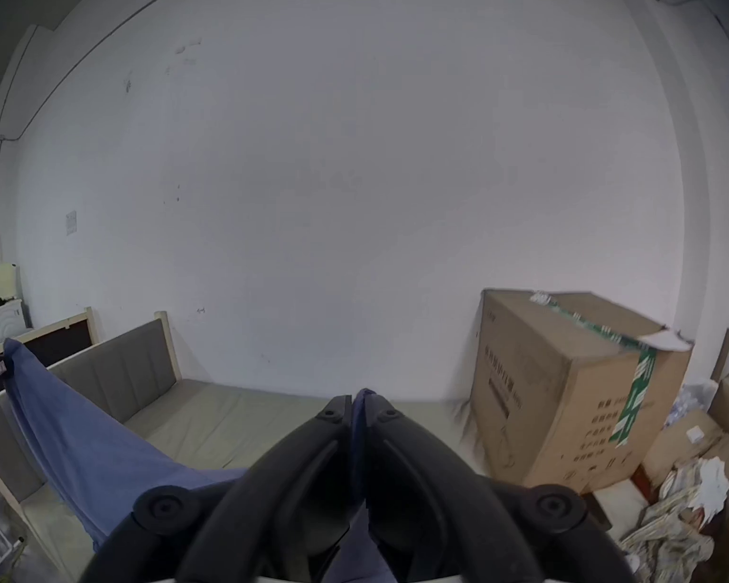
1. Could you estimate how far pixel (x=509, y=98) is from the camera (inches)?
31.5
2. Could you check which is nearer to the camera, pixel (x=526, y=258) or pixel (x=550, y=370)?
pixel (x=550, y=370)
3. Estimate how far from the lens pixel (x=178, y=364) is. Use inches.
48.4
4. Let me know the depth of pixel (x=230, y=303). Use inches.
44.1
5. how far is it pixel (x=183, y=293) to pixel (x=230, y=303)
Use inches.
11.4
